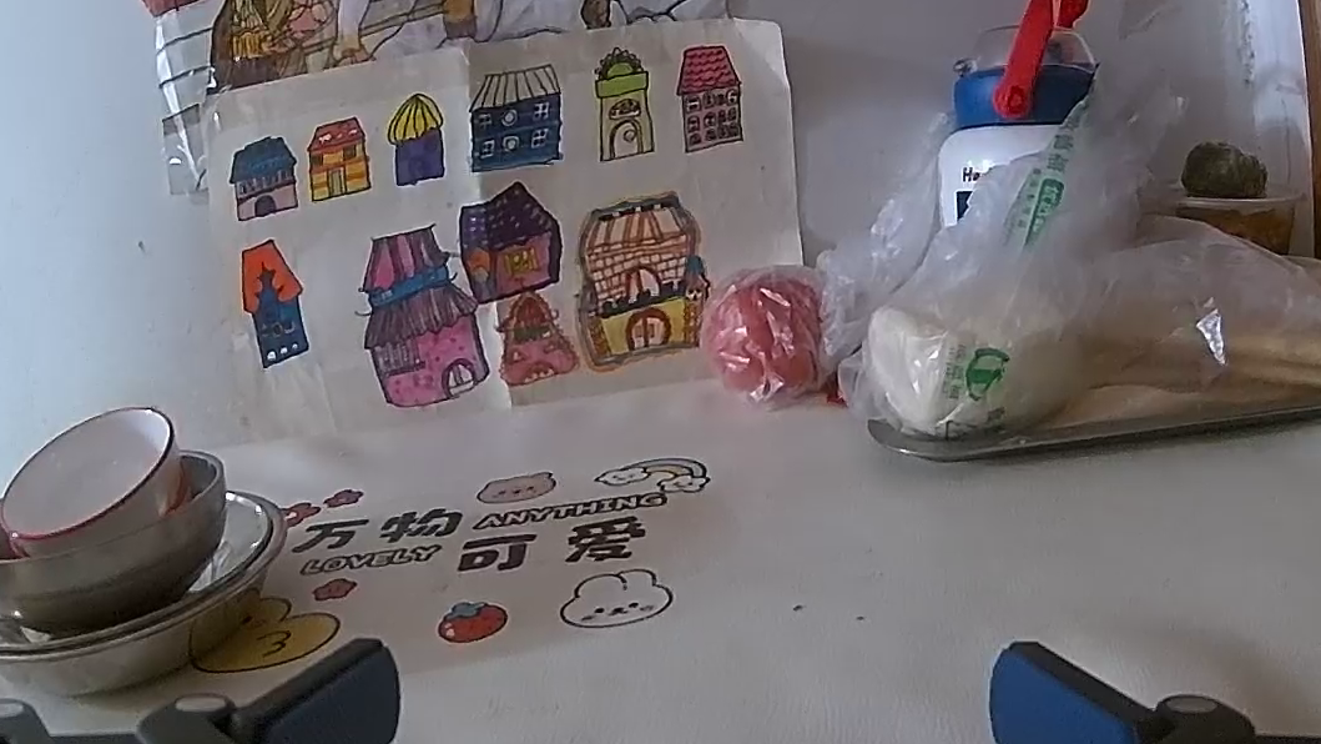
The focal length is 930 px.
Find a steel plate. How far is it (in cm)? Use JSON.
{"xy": [110, 638], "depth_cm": 27.5}
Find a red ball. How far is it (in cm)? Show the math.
Pixel: (765, 338)
Endpoints: (757, 270), (770, 403)
Apparent span = √((770 − 757)² + (403 − 270)²) = 134 px
True span ≈ 7.2 cm
Depth = focal length × true span / apparent span = 930 × 7.2 / 134 = 50.0 cm
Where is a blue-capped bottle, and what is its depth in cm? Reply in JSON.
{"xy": [1014, 107], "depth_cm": 44.4}
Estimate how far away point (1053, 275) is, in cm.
36.9
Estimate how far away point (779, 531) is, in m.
0.368
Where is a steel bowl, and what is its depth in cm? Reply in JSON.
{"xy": [104, 557], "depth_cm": 29.1}
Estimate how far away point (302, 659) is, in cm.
31.5
